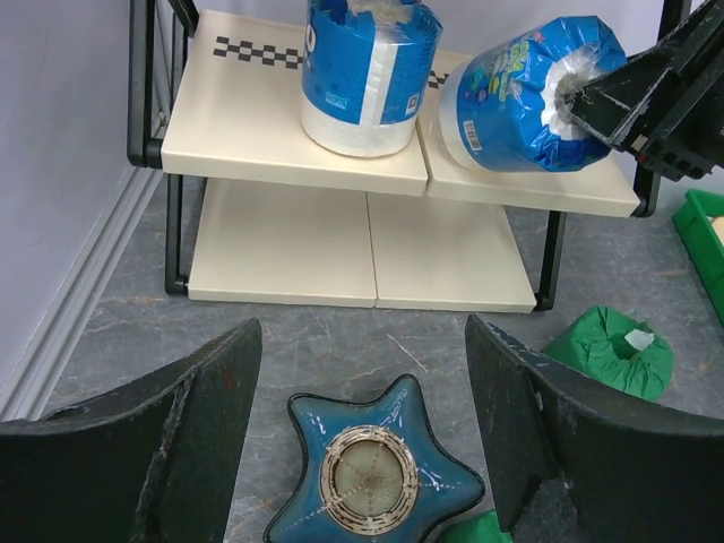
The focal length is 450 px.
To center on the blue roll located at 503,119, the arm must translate right.
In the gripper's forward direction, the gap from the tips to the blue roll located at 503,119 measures 21.2 centimetres.
